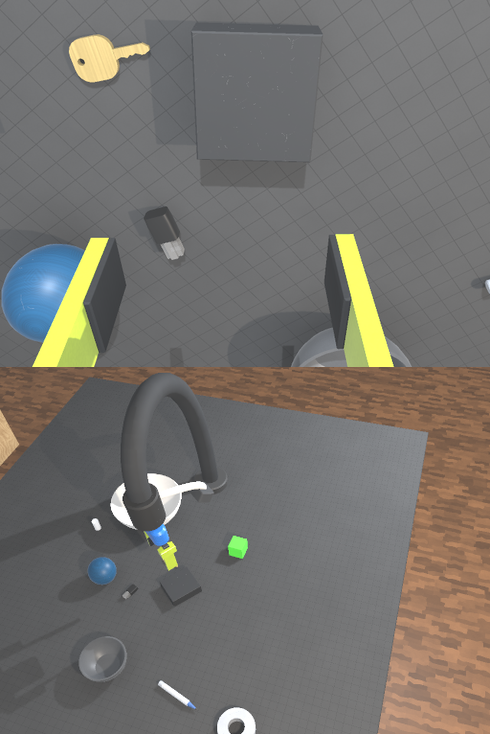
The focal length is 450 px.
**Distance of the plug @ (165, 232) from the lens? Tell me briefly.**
It's roughly 0.299 meters from the lens.

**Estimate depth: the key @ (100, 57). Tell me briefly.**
Around 0.248 meters.

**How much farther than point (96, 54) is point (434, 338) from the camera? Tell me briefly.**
Around 0.113 meters deeper.

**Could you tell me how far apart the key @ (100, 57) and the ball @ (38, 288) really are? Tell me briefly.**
The distance is about 0.141 meters.

